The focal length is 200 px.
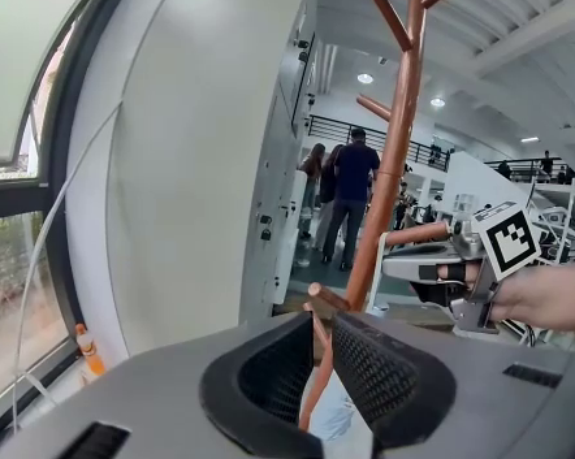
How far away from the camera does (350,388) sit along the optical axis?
8.3 cm

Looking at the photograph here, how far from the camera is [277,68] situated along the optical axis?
0.345 metres

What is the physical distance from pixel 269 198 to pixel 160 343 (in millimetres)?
590

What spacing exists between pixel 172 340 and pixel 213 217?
0.428 metres

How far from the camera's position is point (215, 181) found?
41.1 centimetres

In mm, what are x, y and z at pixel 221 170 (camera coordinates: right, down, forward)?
(-141, -122, 405)

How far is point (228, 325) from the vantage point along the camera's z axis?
487mm

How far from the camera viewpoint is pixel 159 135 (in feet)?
1.346

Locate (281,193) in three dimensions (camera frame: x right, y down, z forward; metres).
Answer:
(-0.025, -0.147, 0.790)

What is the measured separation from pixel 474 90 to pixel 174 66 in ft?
9.097

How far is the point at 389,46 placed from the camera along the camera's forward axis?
51.04 inches

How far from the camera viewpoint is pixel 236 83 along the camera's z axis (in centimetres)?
36.3

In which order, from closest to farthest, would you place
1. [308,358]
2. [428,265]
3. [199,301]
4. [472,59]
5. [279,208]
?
[308,358] → [428,265] → [199,301] → [279,208] → [472,59]

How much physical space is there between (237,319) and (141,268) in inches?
11.80

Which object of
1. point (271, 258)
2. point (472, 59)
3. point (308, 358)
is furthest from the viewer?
point (472, 59)

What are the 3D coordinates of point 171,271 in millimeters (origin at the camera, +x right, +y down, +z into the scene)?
(-298, 107, 477)

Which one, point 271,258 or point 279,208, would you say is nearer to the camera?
point 279,208

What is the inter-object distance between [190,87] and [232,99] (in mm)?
117

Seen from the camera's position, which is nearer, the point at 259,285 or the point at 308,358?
the point at 308,358

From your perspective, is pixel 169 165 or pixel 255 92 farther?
pixel 169 165

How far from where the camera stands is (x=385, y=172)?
0.762 feet

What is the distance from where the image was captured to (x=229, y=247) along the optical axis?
1.435ft

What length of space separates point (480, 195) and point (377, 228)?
7.032 meters
